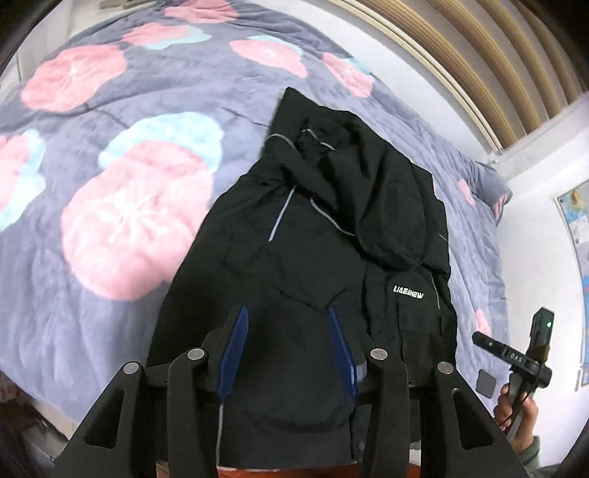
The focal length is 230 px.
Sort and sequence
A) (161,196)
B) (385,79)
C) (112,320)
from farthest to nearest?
(385,79)
(161,196)
(112,320)

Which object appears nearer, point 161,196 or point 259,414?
point 259,414

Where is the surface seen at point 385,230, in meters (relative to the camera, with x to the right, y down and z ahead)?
(0.132, -0.027, 0.304)

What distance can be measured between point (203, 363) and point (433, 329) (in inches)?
16.93

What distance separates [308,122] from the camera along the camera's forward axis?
0.357 m

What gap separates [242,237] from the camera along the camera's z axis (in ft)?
0.811

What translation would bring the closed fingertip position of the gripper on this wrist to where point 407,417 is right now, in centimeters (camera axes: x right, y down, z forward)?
(3.1, 1.0, -8.8)

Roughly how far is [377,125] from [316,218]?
1.527 feet

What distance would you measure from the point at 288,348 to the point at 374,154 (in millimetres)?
309

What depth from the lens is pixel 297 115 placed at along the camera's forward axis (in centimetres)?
36.2

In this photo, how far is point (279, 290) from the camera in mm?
250

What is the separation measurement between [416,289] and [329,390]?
25.2cm

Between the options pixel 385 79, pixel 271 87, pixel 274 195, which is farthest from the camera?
pixel 385 79

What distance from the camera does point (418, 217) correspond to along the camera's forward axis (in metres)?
0.331

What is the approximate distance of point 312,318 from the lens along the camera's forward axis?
0.843ft

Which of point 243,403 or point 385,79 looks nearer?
point 243,403

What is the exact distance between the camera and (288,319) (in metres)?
0.242

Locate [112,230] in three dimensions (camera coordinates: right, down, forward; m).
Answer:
(-0.200, -0.021, 0.195)

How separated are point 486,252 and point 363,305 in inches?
29.77

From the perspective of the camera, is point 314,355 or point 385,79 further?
point 385,79

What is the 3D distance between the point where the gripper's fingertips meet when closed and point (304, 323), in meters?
0.129

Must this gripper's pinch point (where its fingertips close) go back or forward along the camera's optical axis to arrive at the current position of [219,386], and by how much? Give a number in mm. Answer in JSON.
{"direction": "back", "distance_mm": 70}

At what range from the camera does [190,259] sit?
218mm

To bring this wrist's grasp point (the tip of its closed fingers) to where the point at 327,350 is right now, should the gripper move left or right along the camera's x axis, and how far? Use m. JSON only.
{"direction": "right", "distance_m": 0.041}

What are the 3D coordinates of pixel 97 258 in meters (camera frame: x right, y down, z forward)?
(-0.209, 0.010, 0.177)

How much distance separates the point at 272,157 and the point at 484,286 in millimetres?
789

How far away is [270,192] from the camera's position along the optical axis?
0.286 meters
